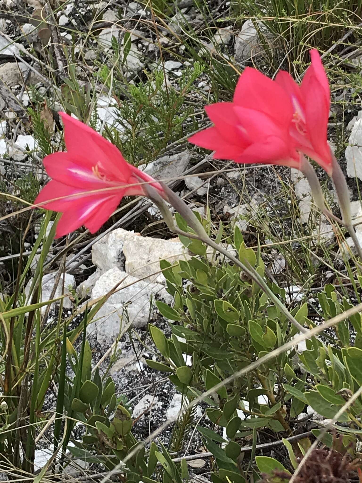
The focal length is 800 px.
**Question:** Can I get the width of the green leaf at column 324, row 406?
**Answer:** 0.009 m.

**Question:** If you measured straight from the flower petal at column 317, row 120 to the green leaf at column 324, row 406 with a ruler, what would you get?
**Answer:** 0.183 m.

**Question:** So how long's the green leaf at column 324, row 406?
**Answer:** 0.031 m.

